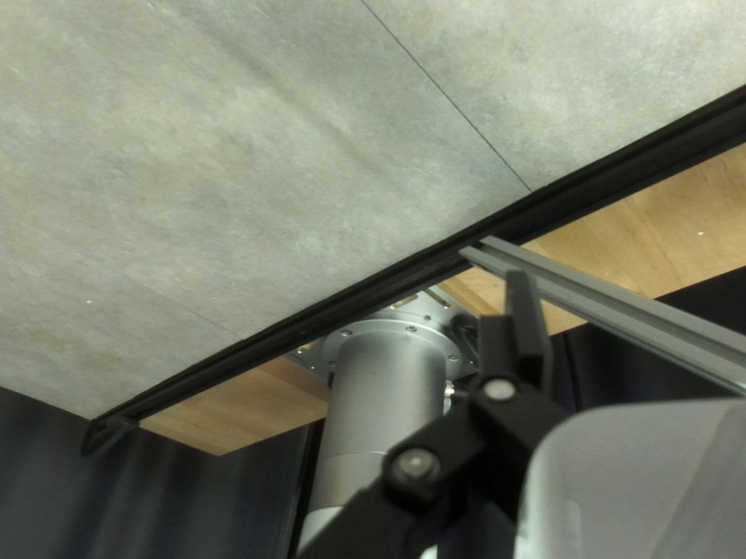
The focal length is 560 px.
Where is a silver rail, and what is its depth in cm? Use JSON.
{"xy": [632, 315], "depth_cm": 26.6}
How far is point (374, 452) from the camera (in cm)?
40.5
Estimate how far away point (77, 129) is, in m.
0.332
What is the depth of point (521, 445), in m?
0.081
